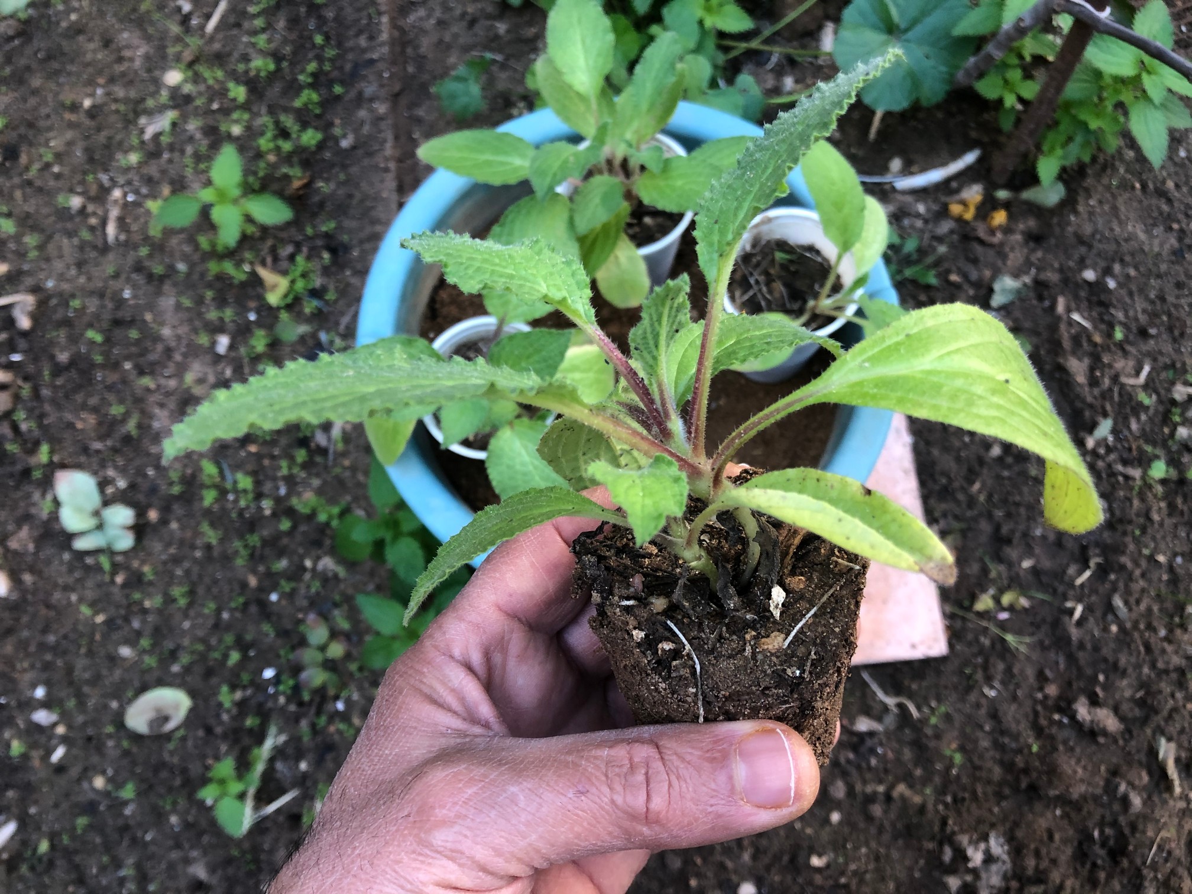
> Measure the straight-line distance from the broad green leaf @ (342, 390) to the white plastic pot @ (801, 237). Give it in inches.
The distance is about 11.4 in.
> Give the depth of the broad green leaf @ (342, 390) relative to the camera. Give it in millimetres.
Its depth is about 209 mm.
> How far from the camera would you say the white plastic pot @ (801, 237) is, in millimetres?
450 mm from the camera.
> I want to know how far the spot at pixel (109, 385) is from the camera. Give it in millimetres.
I'd say 511 mm.
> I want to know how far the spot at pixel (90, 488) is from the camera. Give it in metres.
Maybe 0.498 m.
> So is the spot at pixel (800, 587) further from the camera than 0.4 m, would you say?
no
